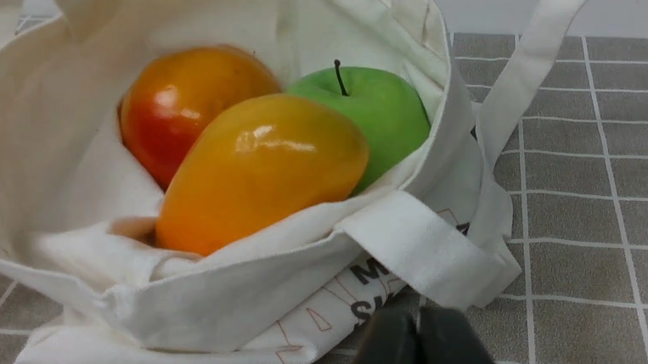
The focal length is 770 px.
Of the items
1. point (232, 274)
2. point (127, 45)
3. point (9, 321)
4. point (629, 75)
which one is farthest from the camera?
point (629, 75)

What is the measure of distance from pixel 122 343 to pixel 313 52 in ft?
0.604

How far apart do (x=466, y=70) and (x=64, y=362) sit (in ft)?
1.114

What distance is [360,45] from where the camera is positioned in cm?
39.0

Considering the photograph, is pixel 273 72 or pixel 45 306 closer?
pixel 45 306

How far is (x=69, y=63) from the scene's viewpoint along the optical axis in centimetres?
37.7

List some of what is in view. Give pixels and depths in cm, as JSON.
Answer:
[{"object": "bag", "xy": [45, 102], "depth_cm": 37.5}]

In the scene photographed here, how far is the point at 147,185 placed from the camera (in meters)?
0.378

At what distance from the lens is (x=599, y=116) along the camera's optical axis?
468mm

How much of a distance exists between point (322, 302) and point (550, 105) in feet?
0.788

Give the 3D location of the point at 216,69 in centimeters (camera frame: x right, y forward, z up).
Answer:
(-5.2, 38.0, 5.5)

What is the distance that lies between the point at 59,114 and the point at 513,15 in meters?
0.338

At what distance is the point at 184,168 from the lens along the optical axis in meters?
0.313

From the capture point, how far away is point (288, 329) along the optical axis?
30.7 centimetres

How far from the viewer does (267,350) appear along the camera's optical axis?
0.301m

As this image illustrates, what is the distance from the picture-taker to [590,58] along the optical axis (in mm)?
532

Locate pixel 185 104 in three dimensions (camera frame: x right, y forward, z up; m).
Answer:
(-0.065, 0.370, 0.037)

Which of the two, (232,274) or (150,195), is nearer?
(232,274)
